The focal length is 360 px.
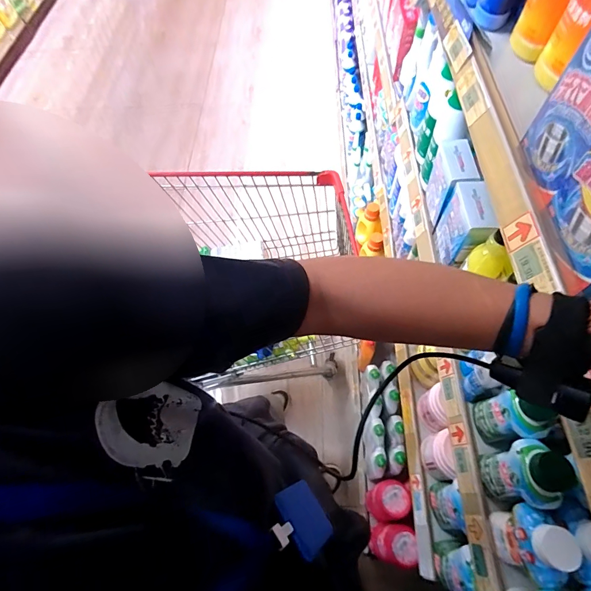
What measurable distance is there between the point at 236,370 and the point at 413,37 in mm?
1051

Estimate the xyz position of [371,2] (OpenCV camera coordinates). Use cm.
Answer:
(30.7, -118.1, 145.5)

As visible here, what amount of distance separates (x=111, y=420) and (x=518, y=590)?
1.913 ft

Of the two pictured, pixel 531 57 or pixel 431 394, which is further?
pixel 431 394

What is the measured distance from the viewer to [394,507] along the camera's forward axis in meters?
0.963

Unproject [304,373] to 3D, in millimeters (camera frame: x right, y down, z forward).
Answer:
(34, 279, 1294)

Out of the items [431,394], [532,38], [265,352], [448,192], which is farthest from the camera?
[265,352]

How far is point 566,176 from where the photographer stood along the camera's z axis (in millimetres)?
375

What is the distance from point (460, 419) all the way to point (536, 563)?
0.215 m

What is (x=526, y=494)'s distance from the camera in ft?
1.526

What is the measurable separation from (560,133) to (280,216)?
754 millimetres

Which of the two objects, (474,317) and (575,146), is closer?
(474,317)

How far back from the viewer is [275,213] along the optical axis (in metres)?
1.052

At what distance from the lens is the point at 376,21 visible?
4.516 ft

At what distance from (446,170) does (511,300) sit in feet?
1.709

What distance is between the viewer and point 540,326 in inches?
9.85

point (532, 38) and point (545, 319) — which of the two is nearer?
point (545, 319)

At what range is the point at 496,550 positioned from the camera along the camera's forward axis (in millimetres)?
527

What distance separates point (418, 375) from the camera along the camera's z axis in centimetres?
95.8

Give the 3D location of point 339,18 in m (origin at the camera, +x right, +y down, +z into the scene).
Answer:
(0.250, -1.574, 2.048)

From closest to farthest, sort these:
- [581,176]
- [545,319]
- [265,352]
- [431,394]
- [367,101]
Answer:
1. [545,319]
2. [581,176]
3. [431,394]
4. [265,352]
5. [367,101]

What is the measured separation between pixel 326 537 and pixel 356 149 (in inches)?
61.05

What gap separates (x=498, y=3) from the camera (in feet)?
1.871
